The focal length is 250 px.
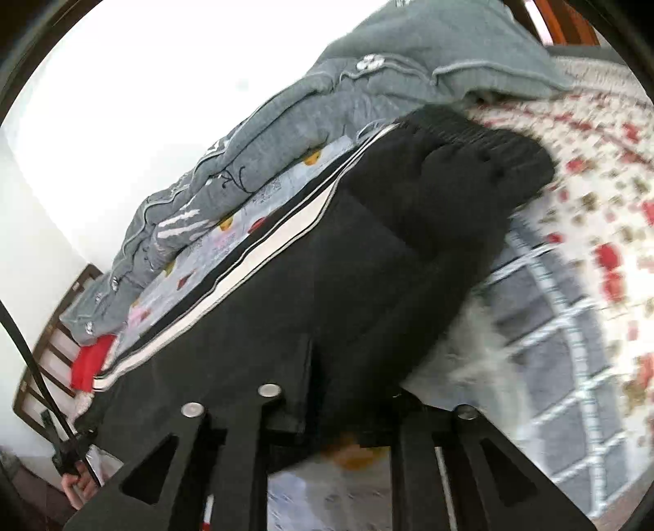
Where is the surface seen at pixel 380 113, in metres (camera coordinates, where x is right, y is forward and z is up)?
(0.086, 0.369, 0.290)

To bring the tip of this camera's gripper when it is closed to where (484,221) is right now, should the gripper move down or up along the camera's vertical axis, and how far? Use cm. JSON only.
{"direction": "up", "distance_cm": 6.4}

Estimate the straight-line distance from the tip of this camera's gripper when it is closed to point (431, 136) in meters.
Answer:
0.153

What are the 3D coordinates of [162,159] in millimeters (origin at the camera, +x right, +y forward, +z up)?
(-611, 689, 432)

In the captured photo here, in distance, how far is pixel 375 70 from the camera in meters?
0.343

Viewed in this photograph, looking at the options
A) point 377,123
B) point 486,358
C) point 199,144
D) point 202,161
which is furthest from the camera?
point 199,144

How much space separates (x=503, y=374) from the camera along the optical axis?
83 millimetres

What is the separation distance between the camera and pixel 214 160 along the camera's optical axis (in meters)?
0.473

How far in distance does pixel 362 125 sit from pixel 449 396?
0.441 meters

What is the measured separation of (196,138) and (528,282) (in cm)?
91.7

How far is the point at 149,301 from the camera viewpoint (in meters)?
0.600

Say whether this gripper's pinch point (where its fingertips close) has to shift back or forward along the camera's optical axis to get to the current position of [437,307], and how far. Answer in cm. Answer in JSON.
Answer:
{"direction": "back", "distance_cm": 2.6}

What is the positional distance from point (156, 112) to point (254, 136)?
1.823 feet

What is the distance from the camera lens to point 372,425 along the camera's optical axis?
6.9 cm

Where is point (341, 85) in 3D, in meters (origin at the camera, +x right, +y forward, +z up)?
(0.020, 0.384, 0.374)

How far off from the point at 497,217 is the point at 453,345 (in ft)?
0.219

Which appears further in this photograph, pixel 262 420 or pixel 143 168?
pixel 143 168

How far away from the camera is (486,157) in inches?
4.48

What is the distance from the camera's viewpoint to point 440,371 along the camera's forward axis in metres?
0.100

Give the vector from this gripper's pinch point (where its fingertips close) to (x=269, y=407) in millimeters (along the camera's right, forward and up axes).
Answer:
(-21, -57, -5)

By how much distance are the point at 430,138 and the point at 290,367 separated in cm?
16.4

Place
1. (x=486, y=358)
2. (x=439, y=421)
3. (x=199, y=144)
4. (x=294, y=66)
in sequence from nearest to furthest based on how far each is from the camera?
(x=439, y=421) → (x=486, y=358) → (x=294, y=66) → (x=199, y=144)

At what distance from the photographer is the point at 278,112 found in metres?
0.393

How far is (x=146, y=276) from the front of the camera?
0.667 metres

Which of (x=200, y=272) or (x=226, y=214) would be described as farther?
(x=226, y=214)

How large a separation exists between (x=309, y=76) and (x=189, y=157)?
0.564 metres

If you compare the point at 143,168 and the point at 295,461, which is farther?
the point at 143,168
